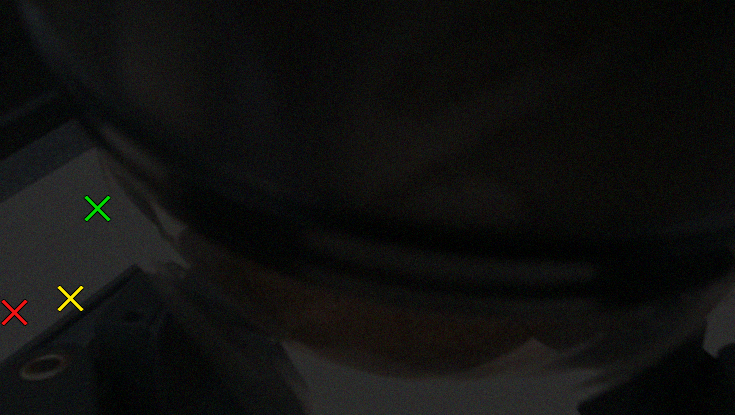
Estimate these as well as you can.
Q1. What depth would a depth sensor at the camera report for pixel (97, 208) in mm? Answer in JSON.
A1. {"answer_mm": 397}

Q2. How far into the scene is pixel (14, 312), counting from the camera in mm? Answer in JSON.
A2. {"answer_mm": 342}

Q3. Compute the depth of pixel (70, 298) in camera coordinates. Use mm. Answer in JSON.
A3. {"answer_mm": 351}

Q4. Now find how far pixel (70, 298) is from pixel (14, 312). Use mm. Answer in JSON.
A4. {"answer_mm": 40}

